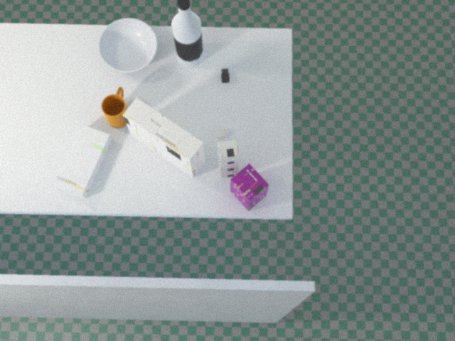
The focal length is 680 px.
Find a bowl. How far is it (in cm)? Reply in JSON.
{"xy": [127, 45], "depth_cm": 195.0}
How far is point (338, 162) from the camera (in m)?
2.70
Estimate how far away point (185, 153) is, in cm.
169.4
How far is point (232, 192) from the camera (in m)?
1.82
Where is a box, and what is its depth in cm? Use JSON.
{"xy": [165, 137], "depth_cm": 170.5}
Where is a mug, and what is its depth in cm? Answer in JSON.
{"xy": [114, 108], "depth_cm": 189.8}
